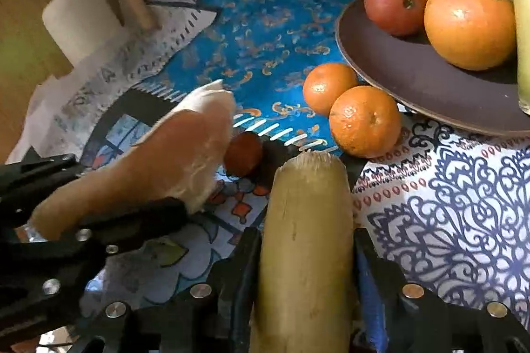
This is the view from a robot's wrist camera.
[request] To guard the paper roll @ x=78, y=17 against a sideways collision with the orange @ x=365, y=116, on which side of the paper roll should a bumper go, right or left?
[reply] right
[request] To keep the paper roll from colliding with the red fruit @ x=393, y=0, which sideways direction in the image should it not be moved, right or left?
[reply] right
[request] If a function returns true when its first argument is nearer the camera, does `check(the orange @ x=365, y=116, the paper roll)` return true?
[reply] yes
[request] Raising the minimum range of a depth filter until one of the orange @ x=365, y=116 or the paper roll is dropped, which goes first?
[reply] the orange
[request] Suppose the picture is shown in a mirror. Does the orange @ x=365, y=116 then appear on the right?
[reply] no
